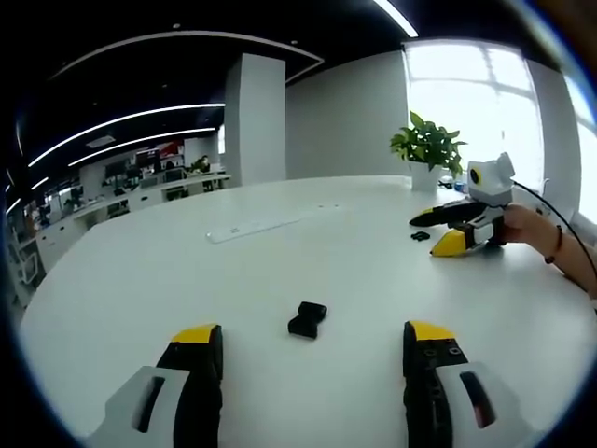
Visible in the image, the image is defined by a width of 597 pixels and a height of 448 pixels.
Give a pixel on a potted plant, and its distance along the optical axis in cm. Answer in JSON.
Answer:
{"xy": [428, 145], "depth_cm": 66.2}

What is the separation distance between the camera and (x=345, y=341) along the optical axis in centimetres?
11.1

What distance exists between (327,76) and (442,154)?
2831 mm

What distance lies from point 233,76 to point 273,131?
119.5 cm

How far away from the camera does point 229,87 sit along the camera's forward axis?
7.388 ft

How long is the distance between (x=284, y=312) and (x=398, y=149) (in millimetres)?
935

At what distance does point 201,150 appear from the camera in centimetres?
460.4

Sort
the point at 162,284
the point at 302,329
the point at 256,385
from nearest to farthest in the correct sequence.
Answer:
the point at 256,385 → the point at 302,329 → the point at 162,284

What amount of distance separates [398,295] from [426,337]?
75 mm

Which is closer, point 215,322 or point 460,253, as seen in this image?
point 215,322

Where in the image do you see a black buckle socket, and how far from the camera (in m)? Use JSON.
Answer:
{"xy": [307, 320], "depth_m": 0.122}

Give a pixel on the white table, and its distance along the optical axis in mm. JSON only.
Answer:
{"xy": [140, 280], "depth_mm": 161}

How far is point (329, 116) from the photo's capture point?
264.5 cm

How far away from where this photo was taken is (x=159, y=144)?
12.895 ft

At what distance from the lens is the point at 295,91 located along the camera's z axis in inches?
119.37

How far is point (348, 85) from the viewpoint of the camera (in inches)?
87.66

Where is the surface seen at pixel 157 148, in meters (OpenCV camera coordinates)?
(-4.145, -2.338, 3.899)

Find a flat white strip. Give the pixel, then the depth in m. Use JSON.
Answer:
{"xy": [266, 223], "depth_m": 0.323}

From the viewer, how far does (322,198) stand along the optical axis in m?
0.508

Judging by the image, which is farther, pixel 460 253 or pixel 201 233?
pixel 201 233

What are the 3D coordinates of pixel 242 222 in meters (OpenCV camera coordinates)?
(-0.112, -0.019, 0.334)
